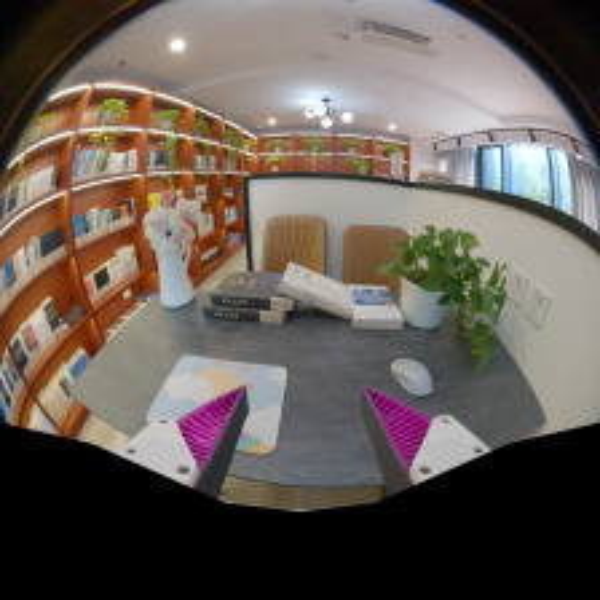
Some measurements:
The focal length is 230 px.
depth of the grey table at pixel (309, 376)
The grey table at pixel (309, 376) sits about 45.4 cm away.
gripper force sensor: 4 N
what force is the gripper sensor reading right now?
4 N
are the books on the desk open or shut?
the books on the desk are all shut.
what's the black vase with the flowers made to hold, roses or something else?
the vase is white, with pale pink flowers
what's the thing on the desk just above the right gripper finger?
a computer mouse
